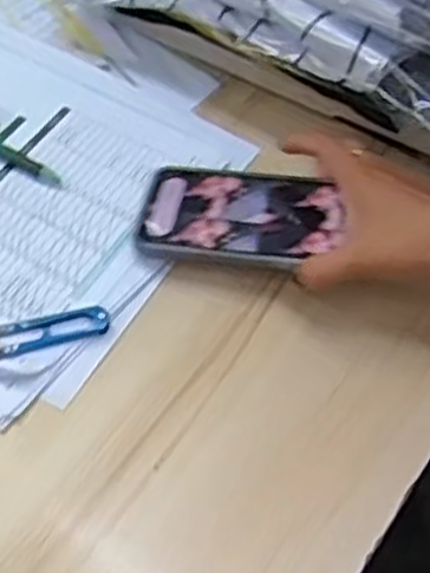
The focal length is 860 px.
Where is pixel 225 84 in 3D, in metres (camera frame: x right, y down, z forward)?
(0.008, -0.158, 0.677)

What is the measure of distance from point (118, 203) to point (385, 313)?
200 millimetres

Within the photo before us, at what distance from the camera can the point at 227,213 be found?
584 millimetres

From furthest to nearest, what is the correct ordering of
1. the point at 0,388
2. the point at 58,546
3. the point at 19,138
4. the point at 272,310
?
the point at 19,138
the point at 272,310
the point at 0,388
the point at 58,546

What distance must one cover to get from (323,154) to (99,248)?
16.2 centimetres

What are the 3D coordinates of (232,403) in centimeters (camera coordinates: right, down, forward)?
(1.1, 7.3, 53.7)

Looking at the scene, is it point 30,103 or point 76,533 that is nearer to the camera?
point 76,533

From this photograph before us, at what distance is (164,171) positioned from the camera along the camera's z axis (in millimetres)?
610

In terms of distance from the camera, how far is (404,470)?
51.1 centimetres

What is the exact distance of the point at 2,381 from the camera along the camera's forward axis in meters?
0.52

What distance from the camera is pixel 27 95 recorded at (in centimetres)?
66.8

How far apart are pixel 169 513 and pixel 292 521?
0.232 ft

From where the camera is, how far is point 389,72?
57.5cm

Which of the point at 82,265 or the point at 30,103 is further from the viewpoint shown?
the point at 30,103

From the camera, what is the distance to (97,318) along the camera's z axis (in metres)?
0.55

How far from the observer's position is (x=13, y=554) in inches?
18.39

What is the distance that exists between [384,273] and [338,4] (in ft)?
0.60

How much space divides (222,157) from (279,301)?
0.446 ft

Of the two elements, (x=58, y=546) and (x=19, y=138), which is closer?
(x=58, y=546)

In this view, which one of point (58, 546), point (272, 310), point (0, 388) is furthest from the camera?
point (272, 310)

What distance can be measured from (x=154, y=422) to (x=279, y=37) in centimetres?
28.3

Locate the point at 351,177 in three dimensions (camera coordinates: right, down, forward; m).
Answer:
(0.087, -0.069, 0.553)

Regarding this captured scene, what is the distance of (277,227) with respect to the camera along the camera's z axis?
57.0cm
